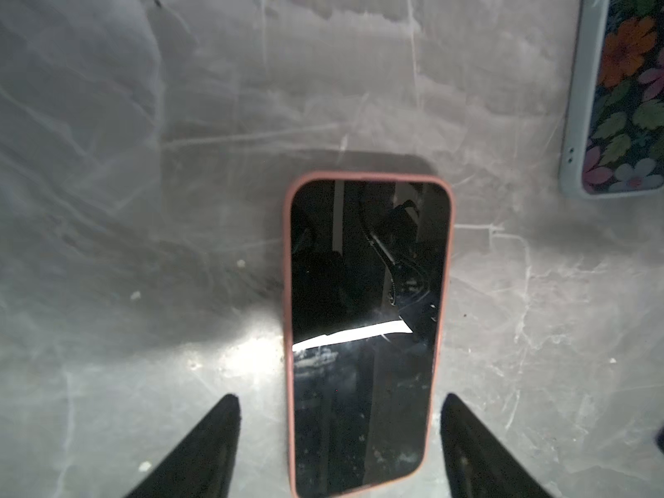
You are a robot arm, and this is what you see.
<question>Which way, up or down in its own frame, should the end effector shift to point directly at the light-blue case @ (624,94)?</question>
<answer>Up</answer>
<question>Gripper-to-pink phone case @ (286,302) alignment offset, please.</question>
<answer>Left: 0.022 m / up: 0.020 m</answer>
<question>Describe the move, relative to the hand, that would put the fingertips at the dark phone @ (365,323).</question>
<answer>Right: 0.012 m / up: 0.003 m / forward: 0.039 m</answer>
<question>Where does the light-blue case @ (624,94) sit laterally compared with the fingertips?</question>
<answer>Right: 0.140 m</answer>
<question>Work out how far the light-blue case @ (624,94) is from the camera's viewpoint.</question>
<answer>Approximately 0.135 m</answer>
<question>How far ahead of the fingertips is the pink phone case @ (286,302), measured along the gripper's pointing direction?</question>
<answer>Approximately 0.032 m</answer>
